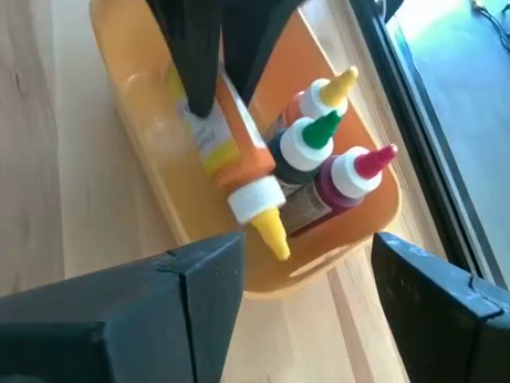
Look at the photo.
**In the camera image, is it false that the white cap @ [353, 185] isn't on the orange bottle @ [235, 155]'s right?**
yes

**If the orange bottle @ [235, 155] and the white cap @ [353, 185] got mixed up and traded places, where would the white cap @ [353, 185] sit relative to the orange bottle @ [235, 155] afterward, left or right?**
left

